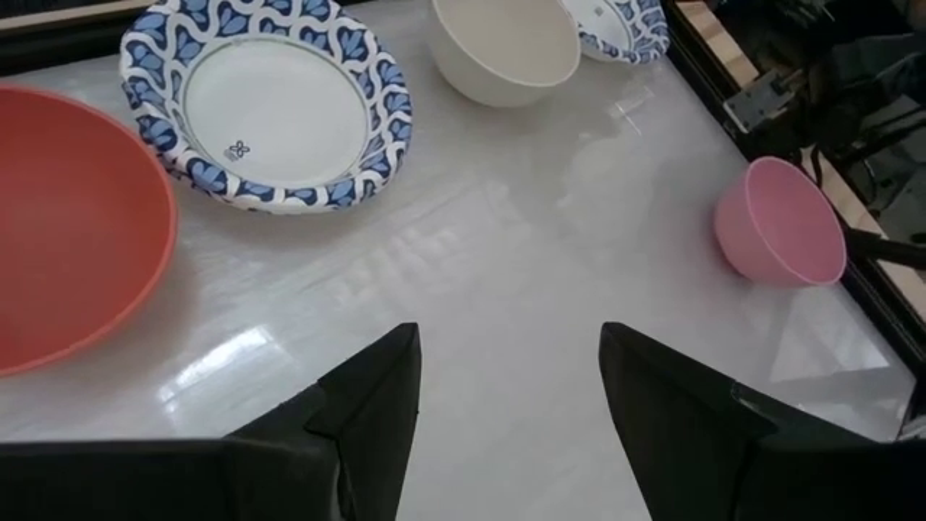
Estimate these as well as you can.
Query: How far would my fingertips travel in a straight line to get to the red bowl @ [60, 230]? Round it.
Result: 12 inches from the fingertips.
